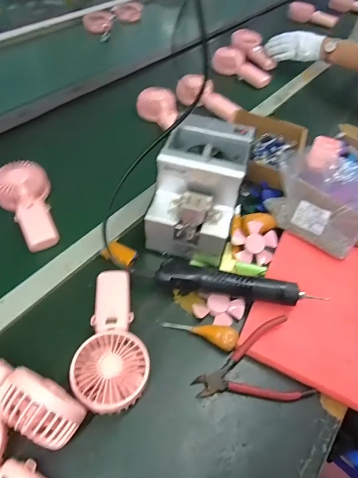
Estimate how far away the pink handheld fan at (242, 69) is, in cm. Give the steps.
Opposite edges: (212, 56), (271, 79)
True size across the line of sight ≈ 17.9 cm
Size in the image = √((271 - 212)² + (79 - 56)²) = 63 px
Focal length ≈ 330 px
Depth = focal length · true size / size in the image = 330 · 17.9 / 63 = 93.8 cm
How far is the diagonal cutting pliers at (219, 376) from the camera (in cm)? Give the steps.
Opposite edges: (191, 383), (315, 392)
True size across the line of sight ≈ 15.7 cm
Size in the image = √((315 - 191)² + (392 - 383)²) = 124 px
Depth = focal length · true size / size in the image = 330 · 15.7 / 124 = 41.8 cm
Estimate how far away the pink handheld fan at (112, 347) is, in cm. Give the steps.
Opposite edges: (128, 273), (87, 409)
True size across the line of sight ≈ 18.5 cm
Size in the image = √((128 - 87)² + (409 - 273)²) = 142 px
Depth = focal length · true size / size in the image = 330 · 18.5 / 142 = 43.0 cm
